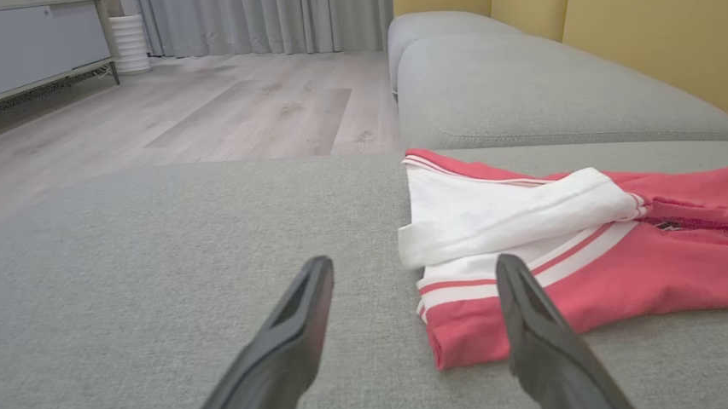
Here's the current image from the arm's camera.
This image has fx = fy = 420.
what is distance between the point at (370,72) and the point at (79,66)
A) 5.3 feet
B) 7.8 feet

A) 5.3 feet

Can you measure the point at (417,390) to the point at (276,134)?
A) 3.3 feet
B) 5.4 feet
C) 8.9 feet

B) 5.4 feet

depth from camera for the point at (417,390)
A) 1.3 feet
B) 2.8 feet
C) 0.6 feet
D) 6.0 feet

C) 0.6 feet

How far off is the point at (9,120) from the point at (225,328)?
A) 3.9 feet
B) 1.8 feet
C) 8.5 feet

C) 8.5 feet

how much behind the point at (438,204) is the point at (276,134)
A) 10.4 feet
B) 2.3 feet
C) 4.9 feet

C) 4.9 feet

